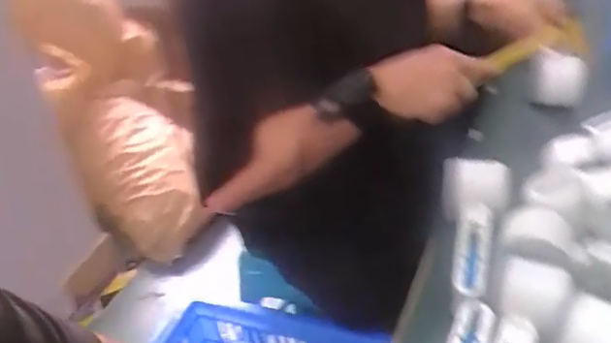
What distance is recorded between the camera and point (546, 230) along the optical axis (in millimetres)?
504

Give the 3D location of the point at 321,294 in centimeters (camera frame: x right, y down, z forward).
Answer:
(2.7, 20.9, 102.8)

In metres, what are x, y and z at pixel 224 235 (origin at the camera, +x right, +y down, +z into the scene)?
(-0.201, 0.160, 1.502)

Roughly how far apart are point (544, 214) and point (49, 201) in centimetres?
127.2

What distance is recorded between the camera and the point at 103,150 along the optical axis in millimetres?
1500

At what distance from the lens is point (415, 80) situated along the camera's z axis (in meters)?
0.654

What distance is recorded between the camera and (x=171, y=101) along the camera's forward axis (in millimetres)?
1770

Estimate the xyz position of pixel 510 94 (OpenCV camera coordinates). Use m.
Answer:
(0.252, -0.095, 0.742)

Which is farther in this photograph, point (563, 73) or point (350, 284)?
point (350, 284)

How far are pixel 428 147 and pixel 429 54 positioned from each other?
0.469 ft

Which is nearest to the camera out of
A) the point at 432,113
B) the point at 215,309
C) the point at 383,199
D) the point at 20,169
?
the point at 432,113

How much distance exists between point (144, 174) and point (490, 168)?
3.662 feet

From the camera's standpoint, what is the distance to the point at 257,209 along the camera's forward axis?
891mm

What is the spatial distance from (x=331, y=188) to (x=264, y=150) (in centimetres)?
24.3

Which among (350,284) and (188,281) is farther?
(188,281)

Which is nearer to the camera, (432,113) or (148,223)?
(432,113)

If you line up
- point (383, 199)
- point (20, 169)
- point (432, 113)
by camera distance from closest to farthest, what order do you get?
point (432, 113) → point (383, 199) → point (20, 169)

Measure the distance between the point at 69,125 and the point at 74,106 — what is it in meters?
0.048

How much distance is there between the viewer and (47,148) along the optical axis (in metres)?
1.447

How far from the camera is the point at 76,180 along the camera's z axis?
1.484m

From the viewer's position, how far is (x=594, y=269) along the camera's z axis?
0.473m

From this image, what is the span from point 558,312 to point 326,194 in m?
0.452

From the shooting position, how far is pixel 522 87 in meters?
0.728
